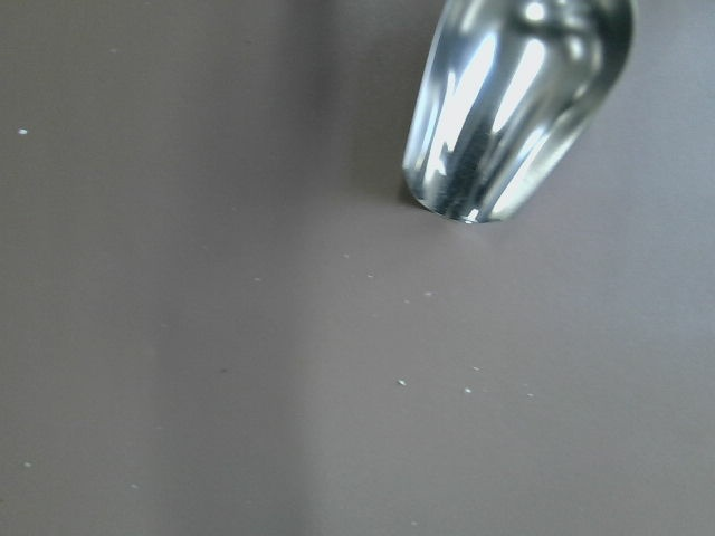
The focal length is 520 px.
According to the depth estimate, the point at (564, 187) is 310 mm from the camera.
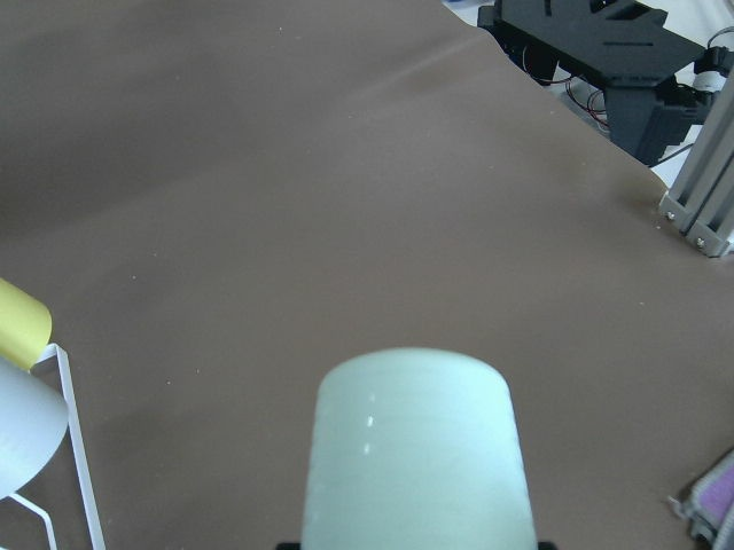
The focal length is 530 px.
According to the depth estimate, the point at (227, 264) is 488 mm from the camera.
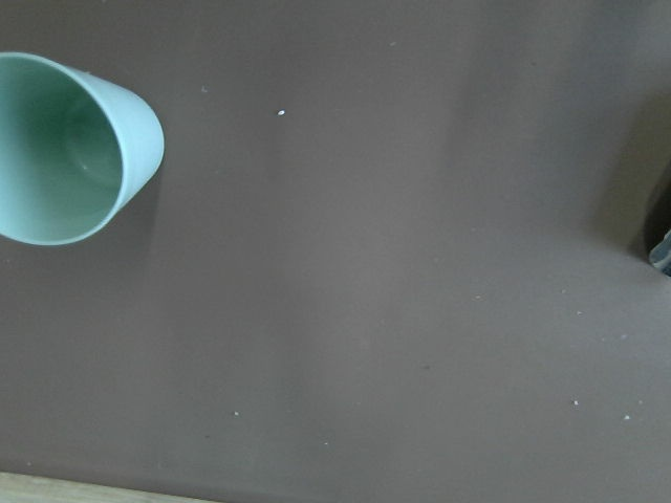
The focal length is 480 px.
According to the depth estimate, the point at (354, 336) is 314 mm from the camera.
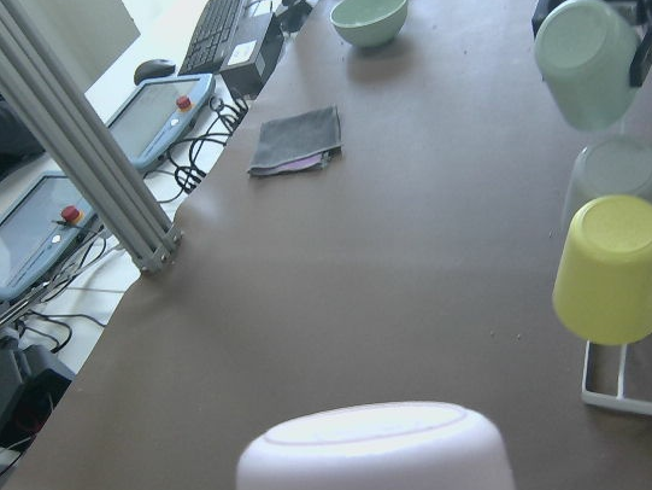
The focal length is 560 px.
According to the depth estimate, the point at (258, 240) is 704 mm from the camera.
